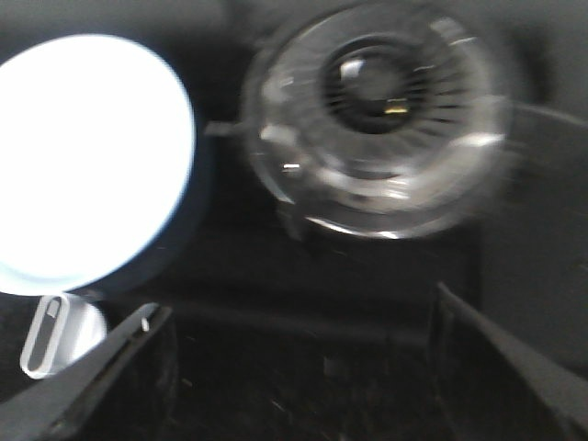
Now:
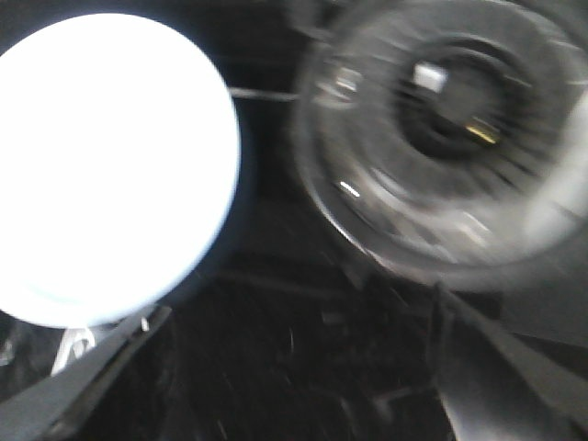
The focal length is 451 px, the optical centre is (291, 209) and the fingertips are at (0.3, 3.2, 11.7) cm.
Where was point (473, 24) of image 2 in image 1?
[371, 27]
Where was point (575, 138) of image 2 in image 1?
[476, 85]
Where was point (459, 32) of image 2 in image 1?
[362, 35]
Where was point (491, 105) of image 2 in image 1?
[402, 81]
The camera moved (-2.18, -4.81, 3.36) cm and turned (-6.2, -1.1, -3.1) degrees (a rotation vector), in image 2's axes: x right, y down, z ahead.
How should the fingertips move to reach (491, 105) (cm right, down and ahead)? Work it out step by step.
Same point in image 1: (402, 81)
Lens distortion: small
With the camera's turn undone = (402, 81) rotated by (6.2, 1.1, 3.1) degrees = (424, 32)
Shift in y = 32 - 105 = -73 px
Pixels from centre = 32 - 209 = -177 px
Depth = (focal length * move down - pixels from centre * move ahead) / shift = (451 * (-4.81) - (-177) * 3.36) / (-73) = (-2169.31 - (-594.72)) / (-73) = -1574.59 / (-73) = 21.6 cm
Right of the camera = (x - centre x) * depth / focal length = (491 - 291) * 21.6 / 451 = 9.6 cm
Down from the camera = (y - centre y) * depth / focal length = (105 - 209) * 21.6 / 451 = -5.0 cm
Offset = (right, down, depth) - fingertips = (9.6, -5.0, 21.6) - (0.3, 3.2, 11.7) = (9.3, -8.2, 9.9) cm
Between the fingers? no
